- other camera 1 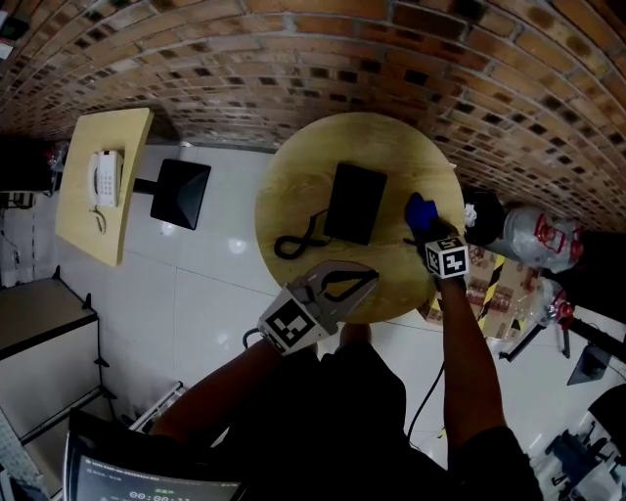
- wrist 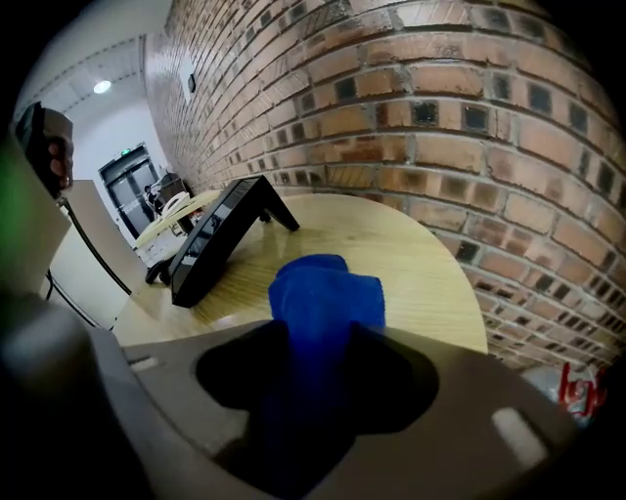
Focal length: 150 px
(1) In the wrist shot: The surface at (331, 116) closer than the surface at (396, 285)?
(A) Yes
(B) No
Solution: (B)
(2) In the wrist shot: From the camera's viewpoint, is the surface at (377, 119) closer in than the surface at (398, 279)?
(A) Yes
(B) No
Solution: (B)
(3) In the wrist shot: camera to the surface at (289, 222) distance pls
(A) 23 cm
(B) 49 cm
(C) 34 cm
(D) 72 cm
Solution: (A)
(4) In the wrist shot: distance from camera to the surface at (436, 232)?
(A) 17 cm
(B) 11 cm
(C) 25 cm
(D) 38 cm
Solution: (C)
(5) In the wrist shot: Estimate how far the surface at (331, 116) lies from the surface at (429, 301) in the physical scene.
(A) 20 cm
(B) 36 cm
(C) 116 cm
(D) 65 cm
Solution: (B)
